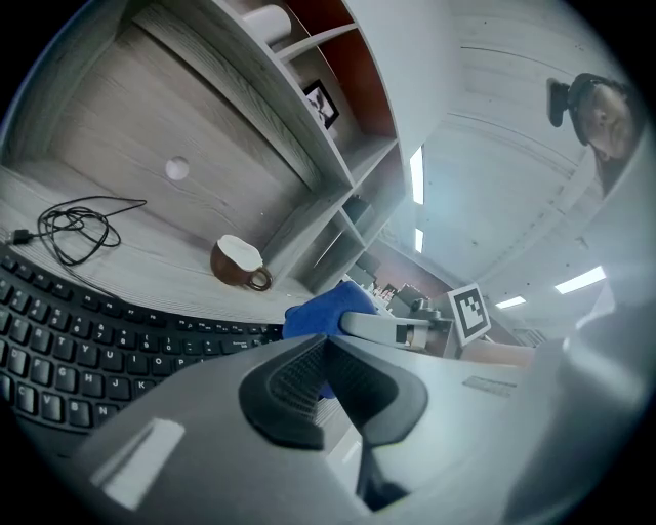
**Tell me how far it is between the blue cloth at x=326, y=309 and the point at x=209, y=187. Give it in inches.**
13.9 inches

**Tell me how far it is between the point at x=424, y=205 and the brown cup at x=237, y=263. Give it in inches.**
141.6 inches

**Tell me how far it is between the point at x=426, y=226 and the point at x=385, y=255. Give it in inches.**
82.3 inches

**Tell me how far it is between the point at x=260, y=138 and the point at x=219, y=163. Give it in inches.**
4.2 inches

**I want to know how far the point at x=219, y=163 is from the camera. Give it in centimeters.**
26.1 centimeters

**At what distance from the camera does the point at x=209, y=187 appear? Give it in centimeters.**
27.4 centimeters

